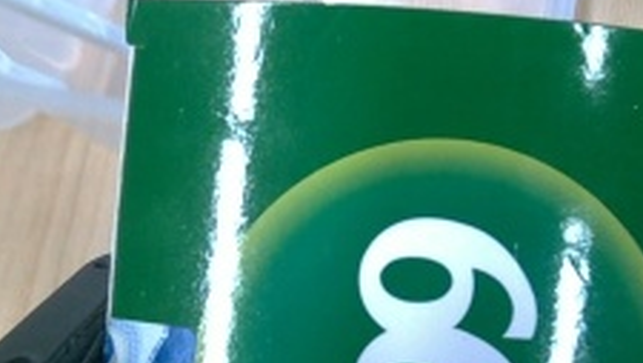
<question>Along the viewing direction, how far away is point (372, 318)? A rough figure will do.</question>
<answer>The estimated depth of point (372, 318) from the camera is 7 cm.</answer>
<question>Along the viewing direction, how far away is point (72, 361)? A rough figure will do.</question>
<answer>The estimated depth of point (72, 361) from the camera is 7 cm.</answer>
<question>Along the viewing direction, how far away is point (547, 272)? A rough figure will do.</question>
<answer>The estimated depth of point (547, 272) from the camera is 7 cm.</answer>
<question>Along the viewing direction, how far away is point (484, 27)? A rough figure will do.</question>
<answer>The estimated depth of point (484, 27) from the camera is 8 cm.</answer>
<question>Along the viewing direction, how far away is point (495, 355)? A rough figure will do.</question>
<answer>The estimated depth of point (495, 355) from the camera is 7 cm.</answer>
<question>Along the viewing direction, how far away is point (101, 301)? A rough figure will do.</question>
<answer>The estimated depth of point (101, 301) from the camera is 8 cm.</answer>
